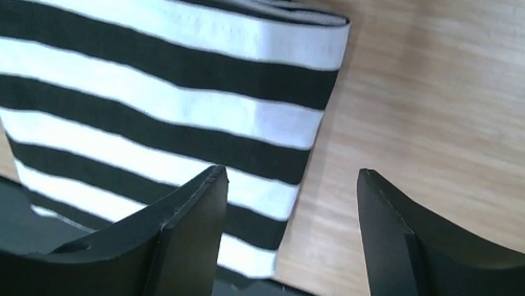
The side-to-side move that centers the gripper on the striped cloth at column 134, row 75 is 6.8 cm to the left.
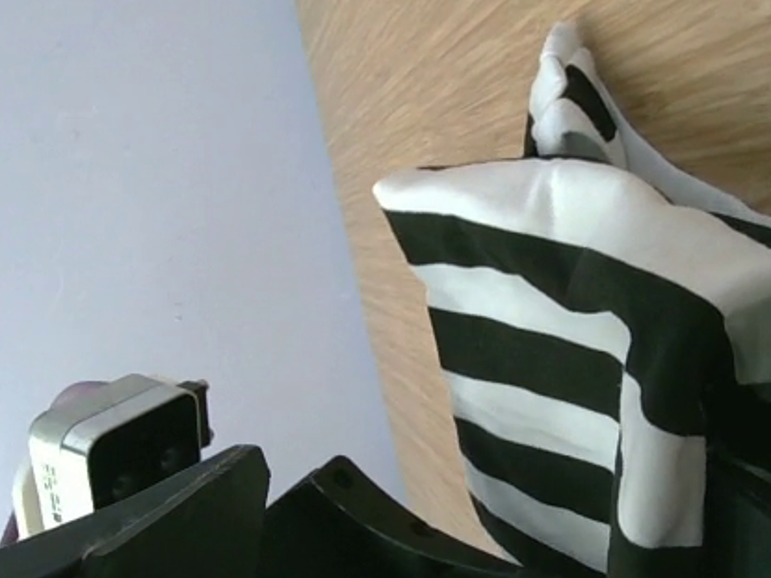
The side-to-side move that centers the gripper on the striped cloth at column 634, row 324 is 2.9 cm to the right.
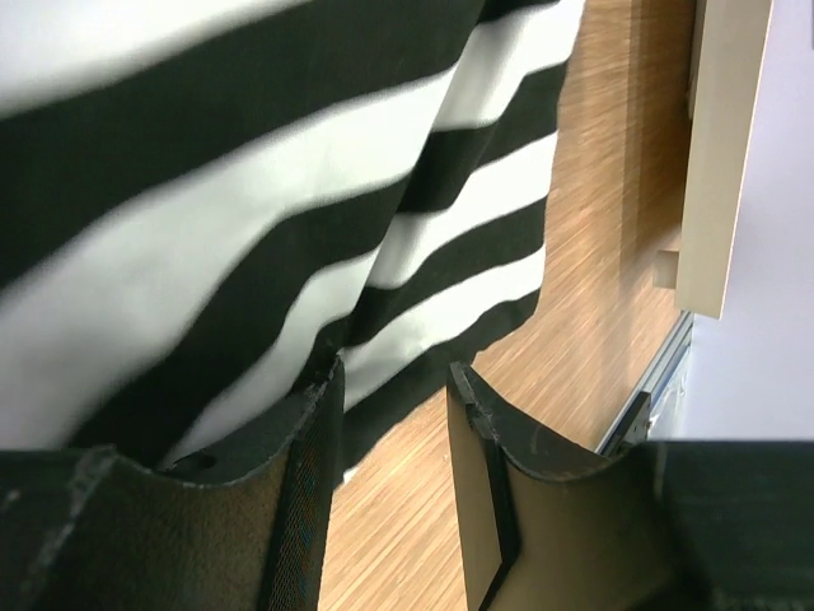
The side-to-side move that centers the gripper on the striped cloth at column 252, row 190 is 2.9 cm to the left.
